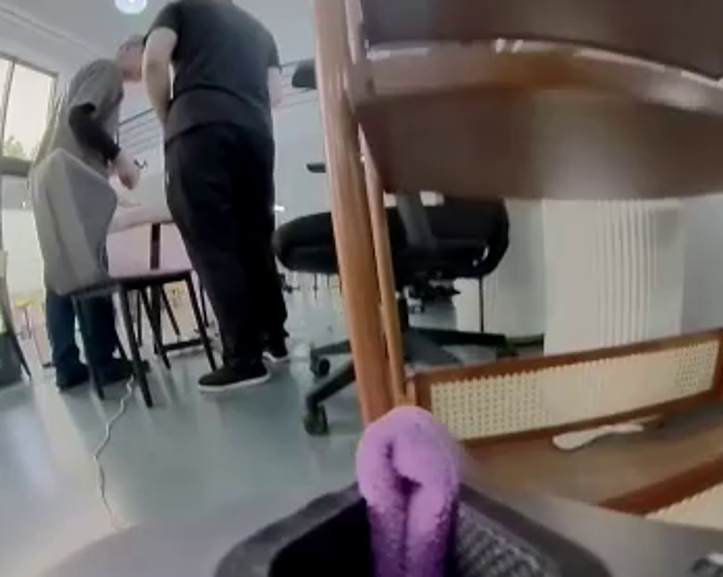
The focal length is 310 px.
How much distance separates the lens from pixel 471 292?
1045 mm

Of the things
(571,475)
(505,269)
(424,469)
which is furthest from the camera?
(505,269)

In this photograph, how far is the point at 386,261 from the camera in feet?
1.23

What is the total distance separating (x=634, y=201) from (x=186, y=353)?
1.69 m

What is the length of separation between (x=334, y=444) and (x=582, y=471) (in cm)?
43.3

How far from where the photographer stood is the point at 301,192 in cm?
474.1

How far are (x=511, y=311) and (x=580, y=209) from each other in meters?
0.54

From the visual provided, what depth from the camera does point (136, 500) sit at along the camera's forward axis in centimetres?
42.4

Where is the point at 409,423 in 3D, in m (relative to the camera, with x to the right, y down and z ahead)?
(0.012, 0.036, 0.077)

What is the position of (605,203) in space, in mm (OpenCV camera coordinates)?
(375, -144, 403)

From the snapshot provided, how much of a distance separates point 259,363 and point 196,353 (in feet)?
2.10

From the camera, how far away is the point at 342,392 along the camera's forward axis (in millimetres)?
798

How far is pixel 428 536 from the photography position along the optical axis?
6.5 centimetres

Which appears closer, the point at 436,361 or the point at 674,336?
the point at 674,336

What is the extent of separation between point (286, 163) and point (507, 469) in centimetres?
478.6

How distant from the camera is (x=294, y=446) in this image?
1.867 feet

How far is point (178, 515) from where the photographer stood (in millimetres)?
396

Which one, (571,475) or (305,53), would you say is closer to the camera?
(571,475)

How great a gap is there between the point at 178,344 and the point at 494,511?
169.0 centimetres

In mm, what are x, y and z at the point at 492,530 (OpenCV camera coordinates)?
(28, 54, 54)

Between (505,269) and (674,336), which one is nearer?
(674,336)

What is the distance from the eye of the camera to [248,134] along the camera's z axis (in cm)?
87.3

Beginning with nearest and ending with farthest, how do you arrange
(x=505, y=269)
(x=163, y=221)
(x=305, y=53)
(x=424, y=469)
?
(x=424, y=469), (x=505, y=269), (x=163, y=221), (x=305, y=53)
